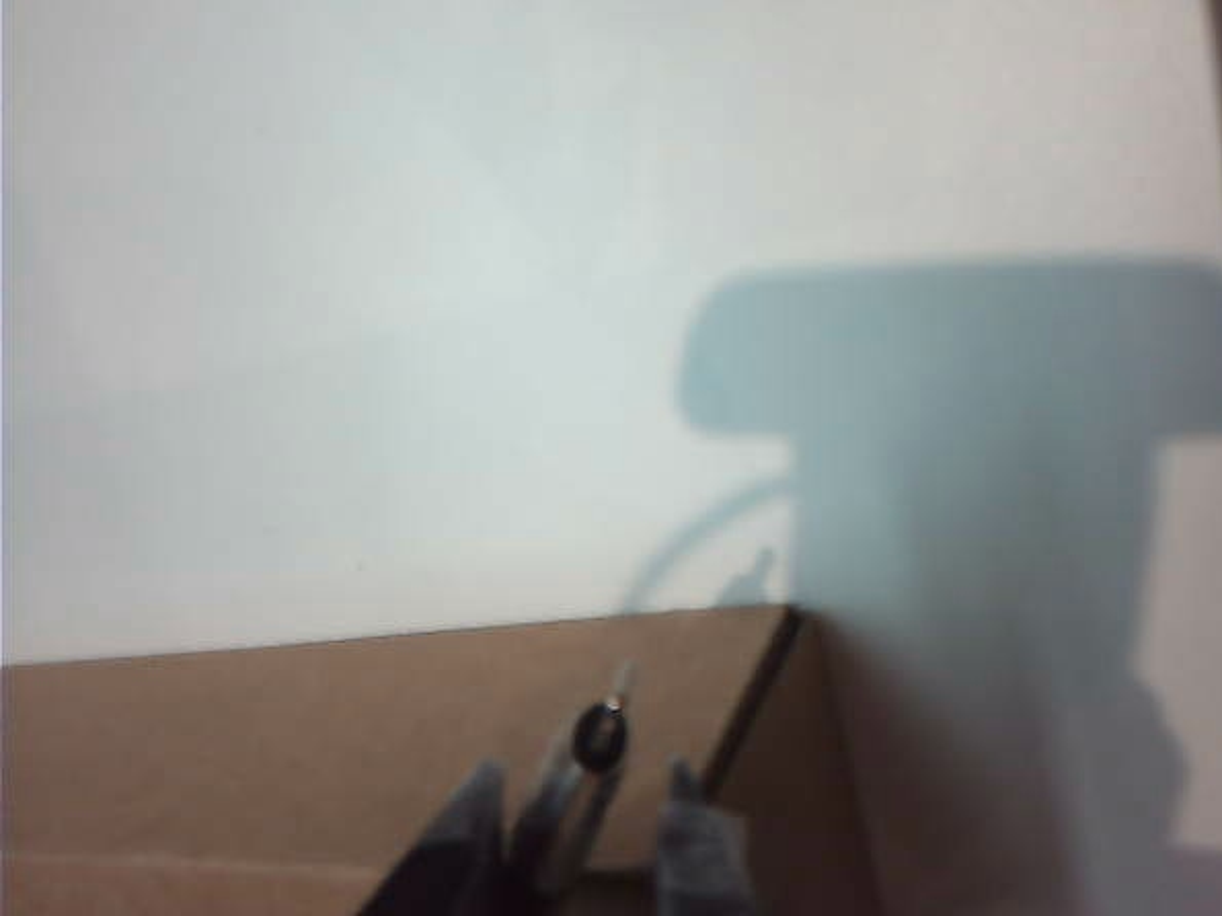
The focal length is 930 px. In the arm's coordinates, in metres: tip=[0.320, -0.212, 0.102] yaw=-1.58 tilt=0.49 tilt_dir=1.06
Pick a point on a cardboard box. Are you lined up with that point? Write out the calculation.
Cardboard box: pixel (249, 781)
Where the gripper would land: (802, 546)
Error right in the picture ≈ -0.072 m
Error up in the picture ≈ -0.035 m
Picture right, in the arm's axes = (cos(yaw), sin(yaw)) = (cos(-1.58), sin(-1.58)) = (-0.009, -1.000)
Picture up, in the arm's axes = (-sin(yaw), cos(yaw)) = (1.000, -0.009)
Move = error right · picture right + error up · picture up = -0.072 · (-0.009, -1.000) + (-0.035) · (1.000, -0.009) = (-0.034, 0.072) m
Target = tip + move = (0.320, -0.212) + (-0.034, 0.072) = (0.286, -0.140) m
Length of the move = √((-0.034)² + 0.072²) = 0.080 m
Lined up (within 0.02 m)? 0.080 ≥ 0.02, so no
